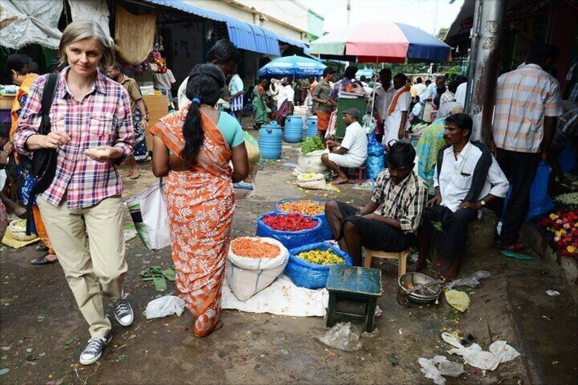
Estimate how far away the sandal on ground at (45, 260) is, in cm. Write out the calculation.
Opposite edges: (31, 263), (55, 255)
True span ≈ 26.6 cm
Apparent span = √((55 − 31)² + (263 − 255)²) = 25 px
Focal length ≈ 410 px
Distance = focal length × true span / apparent span = 410 × 26.6 / 25 = 436.2 cm
